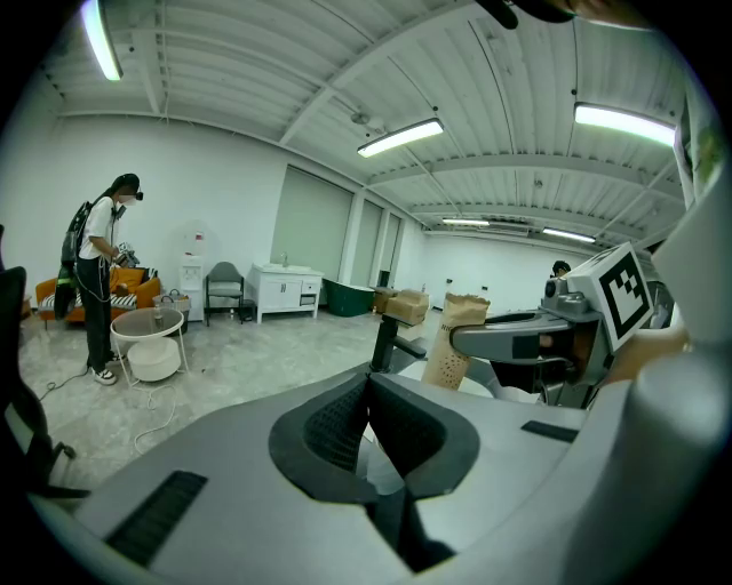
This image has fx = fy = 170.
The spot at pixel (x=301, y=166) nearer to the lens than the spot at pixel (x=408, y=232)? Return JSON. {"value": true}
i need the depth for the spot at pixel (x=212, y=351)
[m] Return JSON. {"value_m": 1.47}
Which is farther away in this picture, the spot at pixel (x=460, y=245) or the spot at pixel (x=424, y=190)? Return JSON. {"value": "spot at pixel (x=460, y=245)"}
